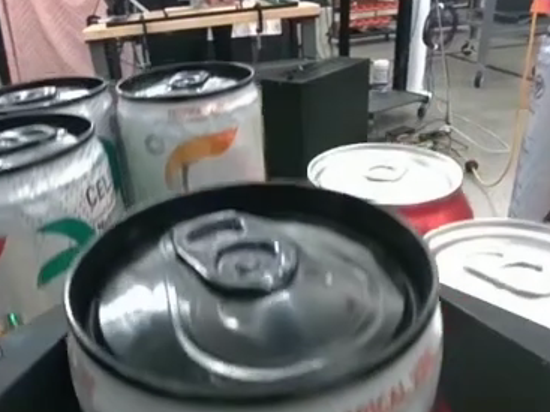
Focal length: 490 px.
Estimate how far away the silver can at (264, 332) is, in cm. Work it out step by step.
Real span: about 5.4 cm
Edges: (69, 332), (442, 332)
Apparent span = 442 - 69 = 373 px
Depth = focal length * real span / apparent span = 490 * 5.4 / 373 = 7.1 cm
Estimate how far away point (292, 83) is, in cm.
216.7
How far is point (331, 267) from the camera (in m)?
0.079
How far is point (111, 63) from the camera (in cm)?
287.0
